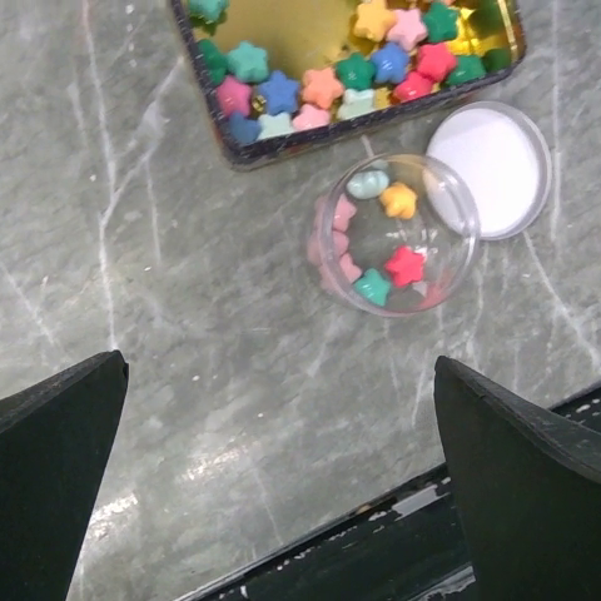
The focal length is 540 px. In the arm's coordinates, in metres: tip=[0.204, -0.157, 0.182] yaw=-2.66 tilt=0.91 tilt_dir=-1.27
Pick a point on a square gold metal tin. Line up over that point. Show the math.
Square gold metal tin: pixel (298, 28)
Spot straight below the gripper: (224, 332)
Error right in the image ≈ 0.040 m
Error up in the image ≈ 0.176 m
Image right, in the arm's axes = (cos(yaw), sin(yaw)) = (cos(-2.66), sin(-2.66)) = (-0.886, -0.463)
Image up, in the arm's axes = (-sin(yaw), cos(yaw)) = (0.463, -0.886)
Move = error right * image right + error up * image up = 0.040 * (-0.886, -0.463) + 0.176 * (0.463, -0.886) = (0.046, -0.174) m
Goal = tip + move = (0.204, -0.157) + (0.046, -0.174) = (0.250, -0.331) m
Distance to move = sqrt(0.046^2 + (-0.174)^2) = 0.180 m
Already lined up (within 0.02 m)? 0.180 >= 0.02, so no
